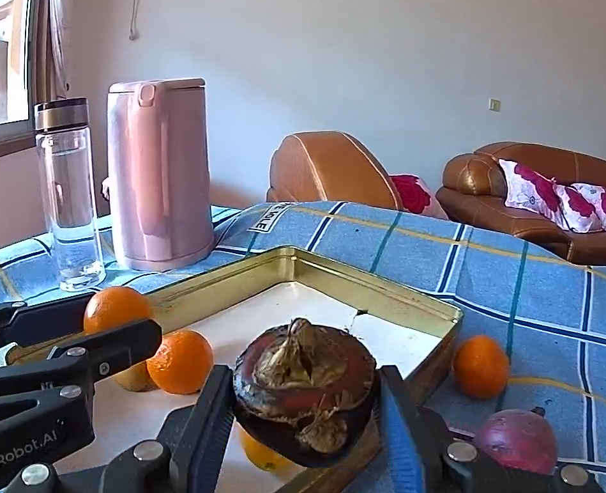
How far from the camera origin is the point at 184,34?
2.162 metres

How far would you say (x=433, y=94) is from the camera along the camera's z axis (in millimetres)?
2502

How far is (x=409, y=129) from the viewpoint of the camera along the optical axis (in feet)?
8.419

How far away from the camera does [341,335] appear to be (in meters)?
0.113

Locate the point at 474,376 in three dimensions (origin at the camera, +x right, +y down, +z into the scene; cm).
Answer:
(12.2, 9.1, 25.0)

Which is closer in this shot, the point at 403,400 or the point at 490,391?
the point at 403,400

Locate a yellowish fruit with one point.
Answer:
[262,454]

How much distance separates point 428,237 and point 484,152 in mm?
2492

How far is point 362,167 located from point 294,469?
1.285m

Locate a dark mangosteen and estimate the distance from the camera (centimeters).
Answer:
[305,399], 9.7 centimeters

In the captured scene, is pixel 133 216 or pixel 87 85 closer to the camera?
pixel 133 216

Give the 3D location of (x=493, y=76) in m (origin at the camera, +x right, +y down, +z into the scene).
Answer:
(1.408, -1.289, 2.487)

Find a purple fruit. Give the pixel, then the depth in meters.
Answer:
(516, 440), 0.166 meters

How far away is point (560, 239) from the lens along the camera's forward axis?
188.9cm

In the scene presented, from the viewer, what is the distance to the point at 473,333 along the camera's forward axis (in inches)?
12.71

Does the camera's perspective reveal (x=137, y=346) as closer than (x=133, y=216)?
Yes

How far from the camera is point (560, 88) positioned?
2551 millimetres

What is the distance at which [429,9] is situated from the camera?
2.278 metres

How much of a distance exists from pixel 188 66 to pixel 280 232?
221.5 cm

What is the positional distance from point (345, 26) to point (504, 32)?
1.254 metres
